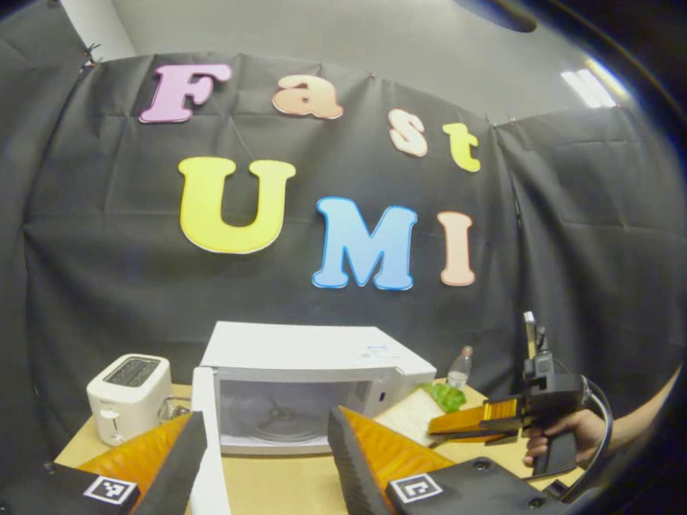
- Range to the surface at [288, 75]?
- 35 in
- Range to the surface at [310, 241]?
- 34 in
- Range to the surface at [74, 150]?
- 21 in
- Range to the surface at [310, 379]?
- 17 in
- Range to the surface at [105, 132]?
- 24 in
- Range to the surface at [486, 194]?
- 47 in
